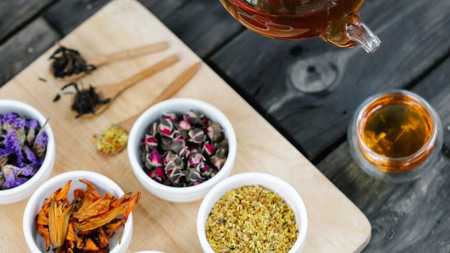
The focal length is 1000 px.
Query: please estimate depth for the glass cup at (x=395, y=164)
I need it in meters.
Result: 0.774
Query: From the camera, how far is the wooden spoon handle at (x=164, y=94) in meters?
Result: 0.800
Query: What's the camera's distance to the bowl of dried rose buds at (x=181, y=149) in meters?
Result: 0.756
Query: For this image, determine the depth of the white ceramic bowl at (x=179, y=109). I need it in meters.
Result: 0.777
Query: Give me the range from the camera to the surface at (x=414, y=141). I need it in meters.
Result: 0.789
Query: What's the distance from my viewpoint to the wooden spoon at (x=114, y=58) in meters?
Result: 0.814
